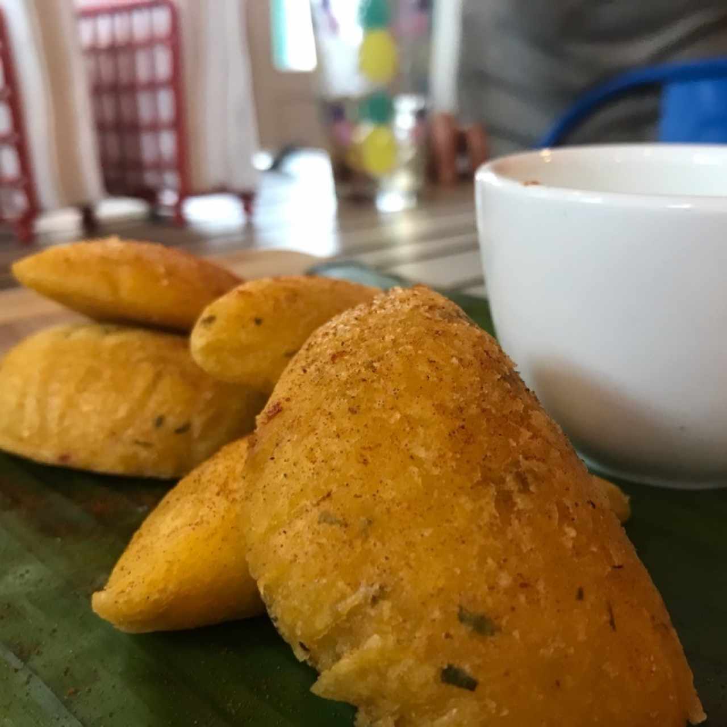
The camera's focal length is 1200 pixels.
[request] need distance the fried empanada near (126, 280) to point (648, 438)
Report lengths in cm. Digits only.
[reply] 20.3
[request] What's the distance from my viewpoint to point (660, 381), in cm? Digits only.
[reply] 43.0
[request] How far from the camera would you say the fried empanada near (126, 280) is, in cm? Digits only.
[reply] 45.4
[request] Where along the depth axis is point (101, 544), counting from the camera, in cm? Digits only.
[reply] 43.2
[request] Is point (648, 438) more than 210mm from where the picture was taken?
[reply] yep
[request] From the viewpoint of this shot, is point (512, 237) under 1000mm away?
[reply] yep
